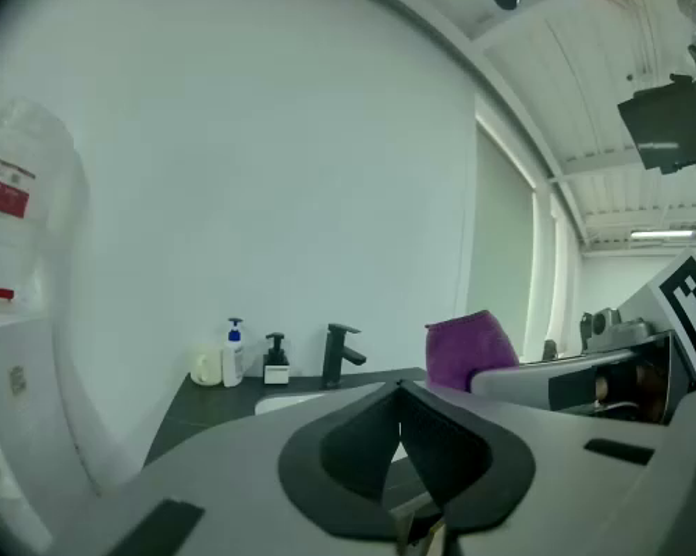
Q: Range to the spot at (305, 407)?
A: 0.083 metres
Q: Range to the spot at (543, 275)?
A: 1.878 metres
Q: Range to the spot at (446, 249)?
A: 0.948 metres
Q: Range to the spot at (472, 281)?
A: 1.278 metres
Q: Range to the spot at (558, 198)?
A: 1.962 metres
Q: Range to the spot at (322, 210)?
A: 0.698 metres
